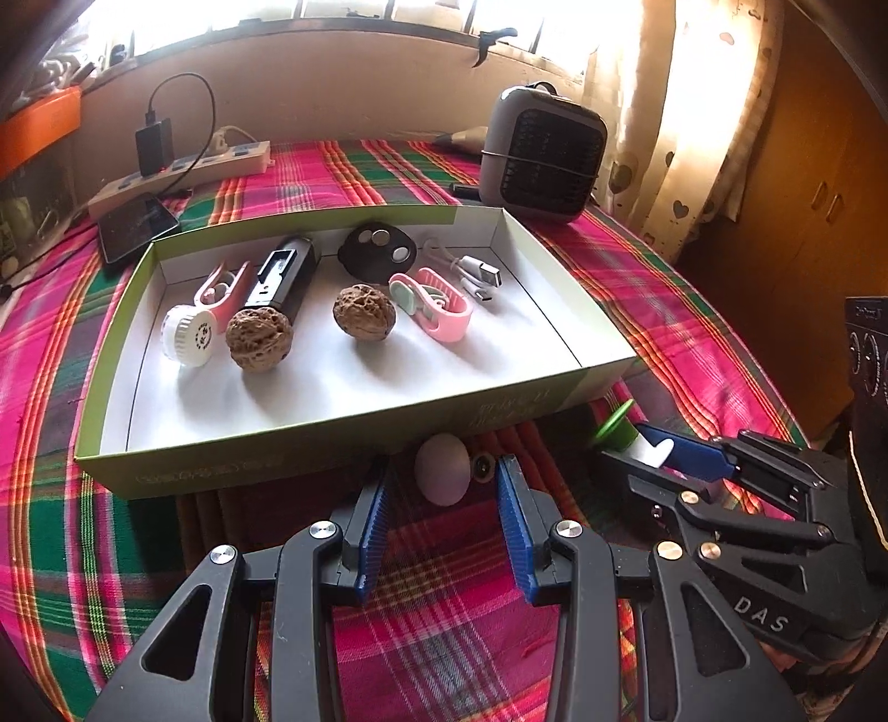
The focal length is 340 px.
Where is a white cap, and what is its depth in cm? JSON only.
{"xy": [186, 329], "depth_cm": 11.4}
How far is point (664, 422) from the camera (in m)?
0.18
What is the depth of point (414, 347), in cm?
16.8
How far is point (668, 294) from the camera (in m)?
0.30
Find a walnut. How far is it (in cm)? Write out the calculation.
Location: (362, 309)
Edge pixels: (337, 296), (391, 329)
Size in the image = √((391 - 337)² + (329 - 296)²) = 63 px
True size ≈ 2.9 cm
Depth = focal length × true size / size in the image = 340 × 2.9 / 63 = 15.7 cm
